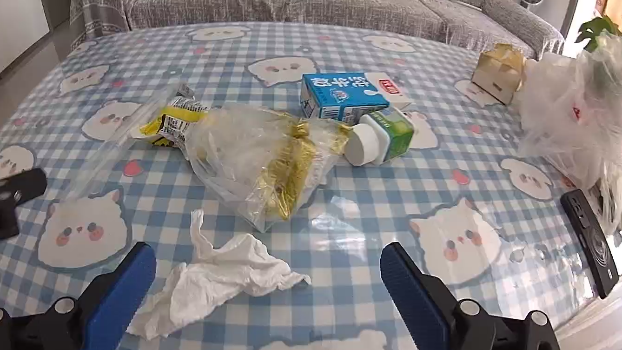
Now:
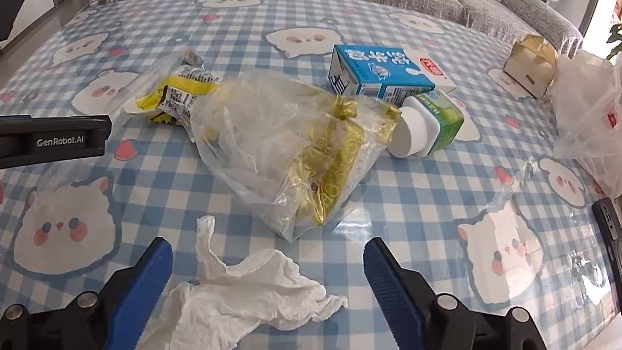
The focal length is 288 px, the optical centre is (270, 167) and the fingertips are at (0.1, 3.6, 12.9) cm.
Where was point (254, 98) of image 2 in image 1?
[232, 125]
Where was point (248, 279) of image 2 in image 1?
[229, 256]
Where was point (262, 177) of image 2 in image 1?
[239, 183]
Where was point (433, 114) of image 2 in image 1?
[384, 128]
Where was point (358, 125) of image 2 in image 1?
[311, 141]
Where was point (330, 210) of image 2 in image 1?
[293, 207]
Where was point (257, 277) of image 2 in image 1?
[235, 255]
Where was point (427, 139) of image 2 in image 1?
[380, 150]
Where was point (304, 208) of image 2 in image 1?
[272, 206]
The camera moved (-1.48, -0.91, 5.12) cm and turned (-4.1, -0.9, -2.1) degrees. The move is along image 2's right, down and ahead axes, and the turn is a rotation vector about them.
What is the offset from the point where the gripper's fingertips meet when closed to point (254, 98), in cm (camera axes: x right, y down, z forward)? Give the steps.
Match in image 1: (232, 125)
Lens distortion: too large to triangulate
Depth ~ 14.9 cm
Right of the camera = (x - centre x) * depth / focal length = (254 - 270) * 14.9 / 288 = -0.8 cm
Down from the camera = (y - centre y) * depth / focal length = (98 - 167) * 14.9 / 288 = -3.6 cm
From the fingertips = (right, down, depth) - fingertips = (-0.8, -3.6, 14.9) - (0.1, 3.6, 12.9) = (-0.9, -7.2, 2.0) cm
Between the fingers? no
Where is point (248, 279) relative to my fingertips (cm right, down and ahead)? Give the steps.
Match in image 1: (229, 256)
Lens distortion: small
With the camera's turn undone = (229, 256) rotated by (4.1, 0.9, 2.1) degrees = (232, 232)
Disparity in y = 232 - 279 = -47 px
Pixels from centre = 232 - 167 = 65 px
Depth = (focal length * move down - pixels from centre * move ahead) / disparity = (288 * (-0.91) - 65 * 5.12) / (-47) = (-262.08 - 332.8) / (-47) = -594.88 / (-47) = 12.7 cm
Right of the camera ~ -1.0 cm
Down from the camera ~ 5.2 cm
From the fingertips = (right, down, depth) - fingertips = (-1.0, 5.2, 12.7) - (0.1, 3.6, 12.9) = (-1.1, 1.6, -0.2) cm
Between the fingers? maybe
